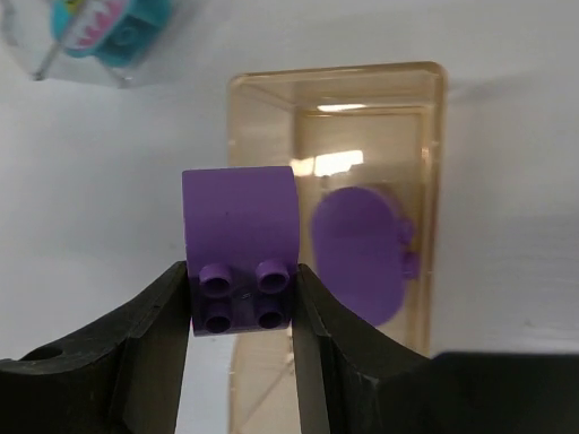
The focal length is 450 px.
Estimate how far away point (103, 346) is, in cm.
8.0
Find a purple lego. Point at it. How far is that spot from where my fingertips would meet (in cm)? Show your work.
Where the fingertips would meet: at (241, 274), depth ≈ 14.9 cm
Purple lego: at (240, 209), depth ≈ 12.1 cm
Forward = object depth − fingertip depth = 12.1 − 14.9 = -2.8 cm
Right of the fingertips ≈ 0.1 cm
Down from the fingertips ≈ -2.1 cm
Straight-line distance = √(forward² + right² + down²) = √((-2.8)² + 0.1² + (-2.1)²) = 3.5 cm
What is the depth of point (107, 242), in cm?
29.2
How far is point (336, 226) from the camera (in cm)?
19.3
